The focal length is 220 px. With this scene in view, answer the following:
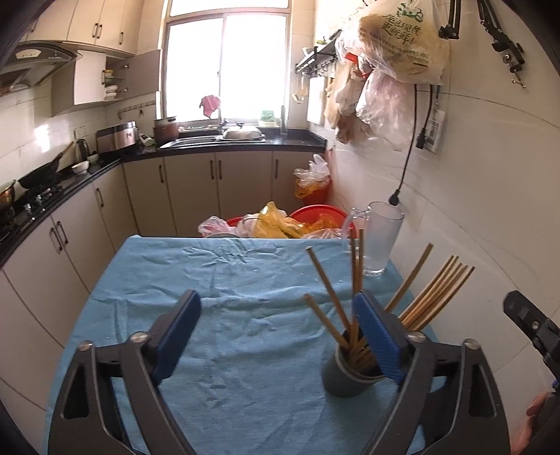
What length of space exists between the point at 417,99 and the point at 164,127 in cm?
170.5

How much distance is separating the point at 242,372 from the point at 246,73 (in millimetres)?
2018

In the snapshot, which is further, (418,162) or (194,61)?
(194,61)

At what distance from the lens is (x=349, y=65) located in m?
0.666

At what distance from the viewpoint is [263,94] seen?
62.77 inches

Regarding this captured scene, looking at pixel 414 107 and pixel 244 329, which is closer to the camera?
pixel 244 329

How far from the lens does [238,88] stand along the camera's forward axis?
5.087 ft

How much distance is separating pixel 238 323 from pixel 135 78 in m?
2.173

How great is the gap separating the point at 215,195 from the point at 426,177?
50.23 inches

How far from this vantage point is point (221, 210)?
4.902ft

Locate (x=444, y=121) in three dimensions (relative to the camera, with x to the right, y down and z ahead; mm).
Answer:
(413, -278, 360)

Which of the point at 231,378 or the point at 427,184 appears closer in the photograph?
the point at 231,378

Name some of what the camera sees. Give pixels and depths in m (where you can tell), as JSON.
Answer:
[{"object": "clear glass mug", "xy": [379, 238]}, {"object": "dark grey cup", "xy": [344, 376], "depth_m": 0.193}]

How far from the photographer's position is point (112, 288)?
35.0 centimetres

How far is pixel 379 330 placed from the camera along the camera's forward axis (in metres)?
0.081

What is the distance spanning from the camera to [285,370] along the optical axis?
26.9 centimetres

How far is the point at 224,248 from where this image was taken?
50.1 cm

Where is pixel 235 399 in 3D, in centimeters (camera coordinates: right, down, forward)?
(-5.9, 22.7, 22.3)
